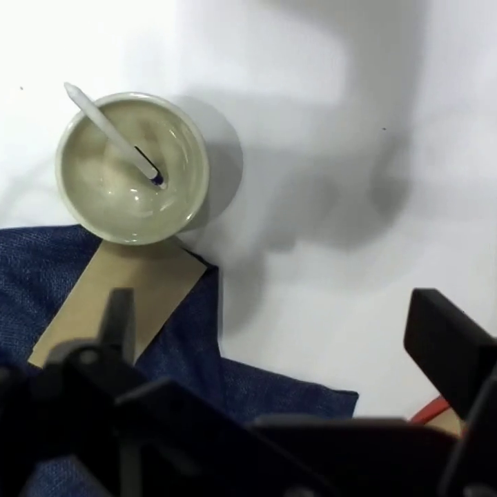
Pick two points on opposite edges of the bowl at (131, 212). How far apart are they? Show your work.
Physical size ≈ 13.2 cm
Edge pixels: (56, 168), (208, 168)
Size in pixels = 208 − 56 = 152 px
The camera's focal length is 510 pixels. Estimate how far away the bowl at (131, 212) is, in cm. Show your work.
Depth = focal length × physical size ÷ size in pixels = 510 × 13.2 ÷ 152 = 44.3 cm
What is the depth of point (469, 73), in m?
0.458
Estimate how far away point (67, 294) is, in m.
0.517
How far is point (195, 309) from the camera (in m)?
0.525
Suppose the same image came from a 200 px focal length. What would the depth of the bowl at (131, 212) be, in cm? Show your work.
Depth = focal length × physical size ÷ size in pixels = 200 × 13.2 ÷ 152 = 17.4 cm
